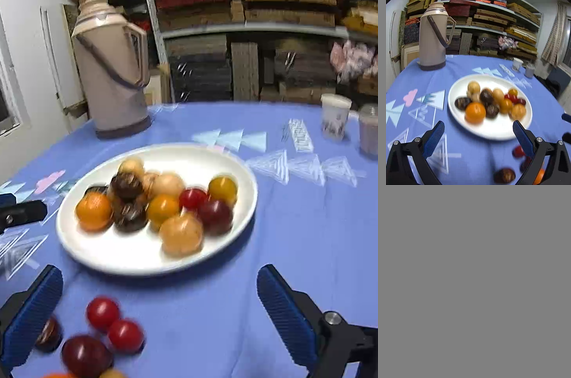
Q1. I want to know how far the paper cup at pixel column 335, row 117 is from the camera.
A. 42.6 centimetres
B. 29.8 centimetres
A1. A

Q2. Determine whether the dark plum at pixel column 86, row 358 is positioned at a distance of less than 30 centimetres from the camera.
A. No
B. Yes
A2. B

Q3. Point column 39, row 309 — depth?
A. 7.6 centimetres
B. 3.9 centimetres
A3. A

Q4. Which sits further from the lens, point column 32, row 204 or point column 133, row 79?
A. point column 133, row 79
B. point column 32, row 204
A4. A

Q5. Point column 112, row 44 — depth?
A. 201.0 centimetres
B. 97.5 centimetres
C. 47.3 centimetres
A5. C

Q6. Camera-to-point column 114, row 132 range?
A. 58.2 centimetres
B. 28.7 centimetres
A6. A

